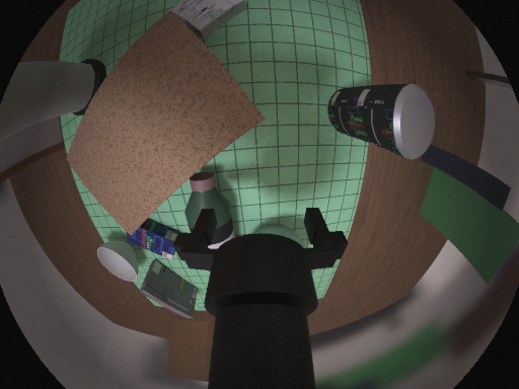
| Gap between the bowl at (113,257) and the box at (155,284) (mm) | 16 |
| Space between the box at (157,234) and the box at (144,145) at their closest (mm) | 8 |
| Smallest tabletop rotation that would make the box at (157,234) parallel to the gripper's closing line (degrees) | 27 |
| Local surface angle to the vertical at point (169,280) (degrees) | 0 |
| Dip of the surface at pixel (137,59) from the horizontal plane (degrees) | 0 |
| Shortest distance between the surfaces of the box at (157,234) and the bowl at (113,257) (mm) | 24 |
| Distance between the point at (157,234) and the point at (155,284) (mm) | 115 |
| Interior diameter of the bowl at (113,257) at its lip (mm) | 94 |
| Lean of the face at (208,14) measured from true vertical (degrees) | 89 |
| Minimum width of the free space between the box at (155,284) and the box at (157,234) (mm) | 53 |
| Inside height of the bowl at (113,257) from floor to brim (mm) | 48 |
